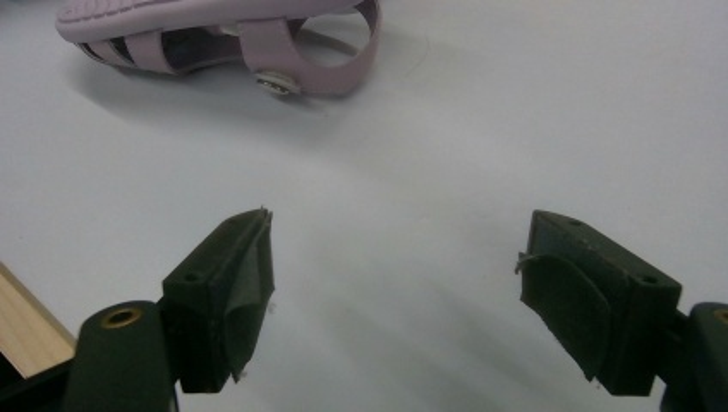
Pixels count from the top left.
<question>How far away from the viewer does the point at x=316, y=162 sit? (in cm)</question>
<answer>Its depth is about 16.8 cm.</answer>
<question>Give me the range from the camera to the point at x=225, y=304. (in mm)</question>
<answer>Approximately 69 mm.</answer>
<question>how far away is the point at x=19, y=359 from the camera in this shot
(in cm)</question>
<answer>Its depth is about 12.3 cm.</answer>
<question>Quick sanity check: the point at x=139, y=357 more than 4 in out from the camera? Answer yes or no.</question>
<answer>No</answer>
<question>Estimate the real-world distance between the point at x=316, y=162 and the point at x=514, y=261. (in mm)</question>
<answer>Around 92 mm.</answer>
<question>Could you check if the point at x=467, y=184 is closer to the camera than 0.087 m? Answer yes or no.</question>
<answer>No</answer>
